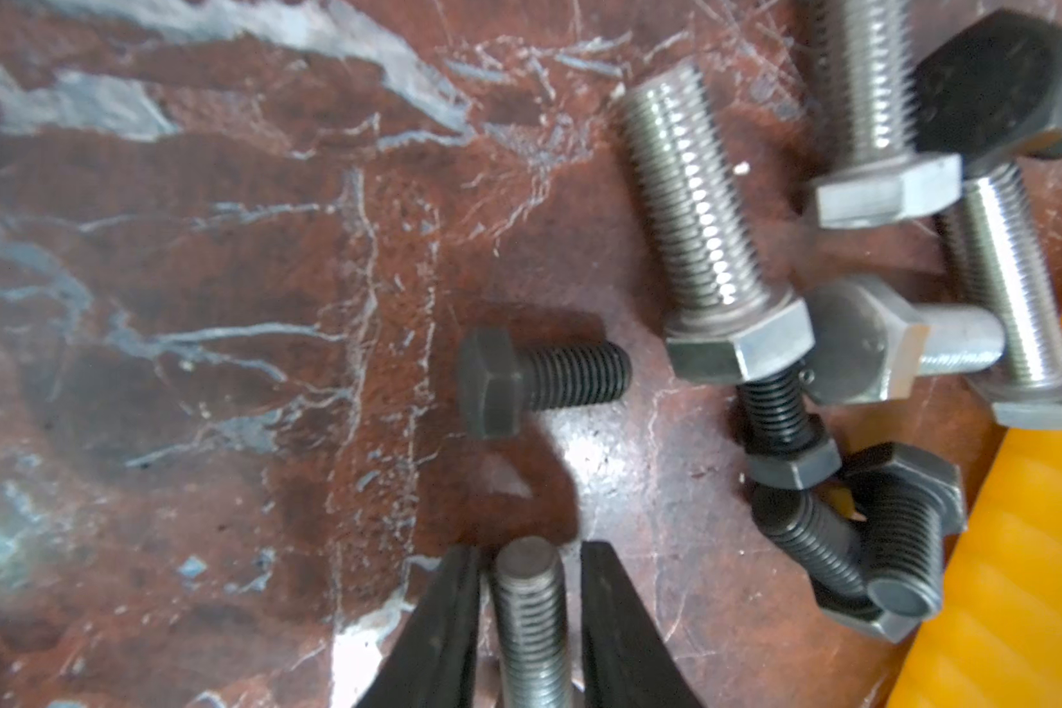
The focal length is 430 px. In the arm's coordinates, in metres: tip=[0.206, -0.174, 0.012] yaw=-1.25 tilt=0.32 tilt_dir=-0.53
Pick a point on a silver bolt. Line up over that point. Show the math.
Silver bolt: pixel (528, 617)
Where the gripper would land: (529, 566)
Gap right in the image ≈ -0.003 m
Gap up in the image ≈ -0.005 m
Image right, in the arm's axes = (cos(yaw), sin(yaw)) = (cos(-1.25), sin(-1.25)) = (0.315, -0.949)
Image up, in the arm's axes = (-sin(yaw), cos(yaw)) = (0.949, 0.315)
Move = gap right × image right + gap up × image up = -0.003 × (0.315, -0.949) + (-0.005) × (0.949, 0.315) = (-0.006, 0.001) m
New position = tip + move = (0.206, -0.174) + (-0.006, 0.001) = (0.200, -0.173) m
Length of the move = √((-0.006)² + 0.001²) = 0.006 m
Lined up already (within 0.02 m)? 0.006 < 0.02, so yes
